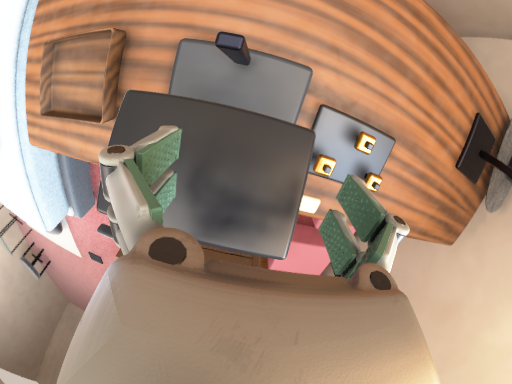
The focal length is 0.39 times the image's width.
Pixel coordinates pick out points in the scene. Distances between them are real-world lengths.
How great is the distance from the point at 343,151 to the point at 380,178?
0.089m

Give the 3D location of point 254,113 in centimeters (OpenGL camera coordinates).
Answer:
(-0.1, 7.1, -17.0)

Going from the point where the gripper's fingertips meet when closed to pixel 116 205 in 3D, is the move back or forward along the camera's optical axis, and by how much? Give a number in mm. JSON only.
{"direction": "back", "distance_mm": 77}

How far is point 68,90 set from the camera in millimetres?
258

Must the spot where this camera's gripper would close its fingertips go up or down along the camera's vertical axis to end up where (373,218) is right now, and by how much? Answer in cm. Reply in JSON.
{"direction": "down", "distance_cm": 1.8}

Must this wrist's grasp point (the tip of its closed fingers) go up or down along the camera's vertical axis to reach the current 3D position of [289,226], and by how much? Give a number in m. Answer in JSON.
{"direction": "down", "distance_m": 0.036}

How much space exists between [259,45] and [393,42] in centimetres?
25.2

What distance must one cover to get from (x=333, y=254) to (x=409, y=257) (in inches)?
48.98

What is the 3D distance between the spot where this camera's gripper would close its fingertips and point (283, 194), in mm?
52

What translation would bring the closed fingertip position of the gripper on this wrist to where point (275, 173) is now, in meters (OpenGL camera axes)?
(0.015, 0.012, -0.045)

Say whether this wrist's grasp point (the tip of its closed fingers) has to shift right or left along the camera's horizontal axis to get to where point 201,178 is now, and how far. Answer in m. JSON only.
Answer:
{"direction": "left", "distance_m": 0.049}

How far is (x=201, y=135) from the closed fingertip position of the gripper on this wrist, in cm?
7.6

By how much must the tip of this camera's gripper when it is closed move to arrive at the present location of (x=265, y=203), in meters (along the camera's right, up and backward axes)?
(0.006, -0.014, -0.044)

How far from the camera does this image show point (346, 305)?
0.034 metres

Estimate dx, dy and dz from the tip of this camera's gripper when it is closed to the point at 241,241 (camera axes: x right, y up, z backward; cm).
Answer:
(-1.5, -4.8, -4.3)

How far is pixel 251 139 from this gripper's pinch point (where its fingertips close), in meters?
0.059

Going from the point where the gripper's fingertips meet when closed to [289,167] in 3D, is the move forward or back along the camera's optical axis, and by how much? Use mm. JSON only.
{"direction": "forward", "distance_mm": 46}

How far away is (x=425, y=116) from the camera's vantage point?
0.964 feet

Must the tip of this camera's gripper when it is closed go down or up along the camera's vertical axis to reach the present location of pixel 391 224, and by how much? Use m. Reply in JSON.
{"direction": "down", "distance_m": 0.020}

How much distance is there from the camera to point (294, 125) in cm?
17.5
